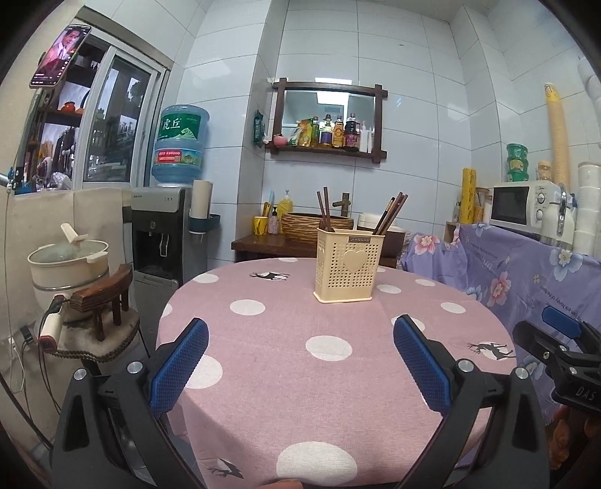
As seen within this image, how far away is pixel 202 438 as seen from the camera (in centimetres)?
15.0

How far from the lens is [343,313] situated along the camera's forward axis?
1.446ft

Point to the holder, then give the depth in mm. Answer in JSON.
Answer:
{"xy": [348, 264], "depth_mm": 473}

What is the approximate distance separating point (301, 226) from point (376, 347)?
79.1cm

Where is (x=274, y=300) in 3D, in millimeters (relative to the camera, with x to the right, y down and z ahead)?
(-56, 102, 476)

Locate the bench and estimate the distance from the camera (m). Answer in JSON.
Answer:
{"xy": [263, 361], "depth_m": 0.278}

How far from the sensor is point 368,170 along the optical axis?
135.7 cm

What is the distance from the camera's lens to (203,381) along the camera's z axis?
0.221 meters

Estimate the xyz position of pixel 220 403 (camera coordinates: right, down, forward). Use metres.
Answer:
(-0.085, 0.160, 0.194)

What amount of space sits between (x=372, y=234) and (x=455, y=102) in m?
1.575

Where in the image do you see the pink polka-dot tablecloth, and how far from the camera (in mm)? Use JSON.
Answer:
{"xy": [286, 376], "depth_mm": 254}

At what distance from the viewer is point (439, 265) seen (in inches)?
35.90

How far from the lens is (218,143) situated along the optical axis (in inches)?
40.95

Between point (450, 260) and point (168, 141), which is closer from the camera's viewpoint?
point (168, 141)

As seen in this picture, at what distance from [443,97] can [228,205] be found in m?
1.660

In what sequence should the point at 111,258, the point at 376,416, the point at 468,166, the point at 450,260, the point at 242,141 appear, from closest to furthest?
the point at 376,416
the point at 111,258
the point at 450,260
the point at 242,141
the point at 468,166

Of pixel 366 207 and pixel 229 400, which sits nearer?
pixel 229 400

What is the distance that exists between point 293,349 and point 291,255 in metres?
0.741

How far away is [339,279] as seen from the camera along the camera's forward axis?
1.570ft

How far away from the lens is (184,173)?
91.5 cm
